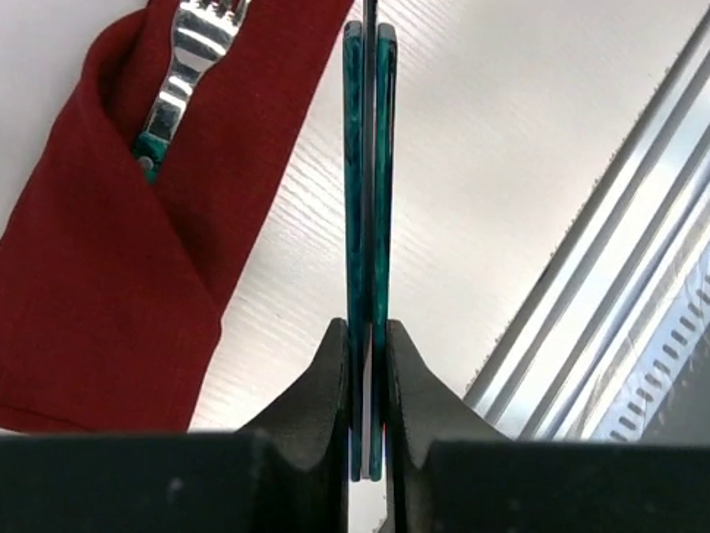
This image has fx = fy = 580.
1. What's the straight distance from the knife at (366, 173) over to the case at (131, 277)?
About 16.6 centimeters
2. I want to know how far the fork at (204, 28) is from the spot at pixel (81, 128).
About 6.3 centimeters
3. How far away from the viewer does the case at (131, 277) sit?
About 23.9 centimeters
